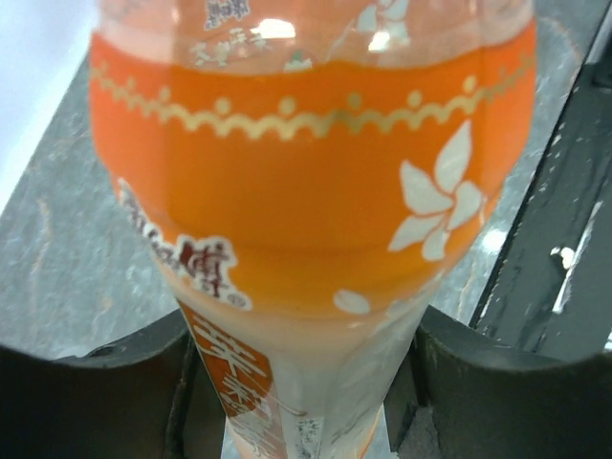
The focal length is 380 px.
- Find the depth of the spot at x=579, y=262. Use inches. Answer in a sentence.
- Seen from the camera, the spot at x=579, y=262 lies at a depth of 15.2in.
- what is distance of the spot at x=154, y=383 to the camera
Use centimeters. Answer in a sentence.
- The distance from the camera to the spot at x=154, y=383 is 6.8cm.
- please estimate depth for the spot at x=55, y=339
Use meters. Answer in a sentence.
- The spot at x=55, y=339 sits 0.538m from the camera.
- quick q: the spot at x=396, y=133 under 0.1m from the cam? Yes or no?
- yes
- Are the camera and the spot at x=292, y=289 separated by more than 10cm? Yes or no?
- no
